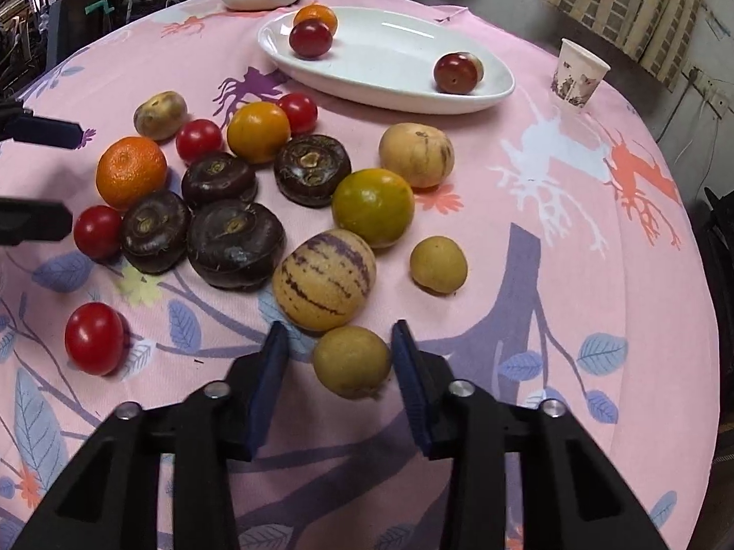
Query: would the brown round fruit at (415, 151) travel farther from the camera or closer to it on its way to the striped melon-like fruit at (323, 283)?
Result: Closer.
Query: The brown round fruit at (415, 151) stays put; if you carried the red tomato at (94, 332) there, would you move it right or left across the image?
Result: Right.
Query: Vertical direction only, in the image: which way is the red tomato at (94, 332) from the orange at (131, 169), up or down?
Result: Down.
Query: If the robot picked up the red tomato at (94, 332) and set it down at the brown round fruit at (415, 151), would the object move farther from the camera or closer to the camera?
Result: Farther.
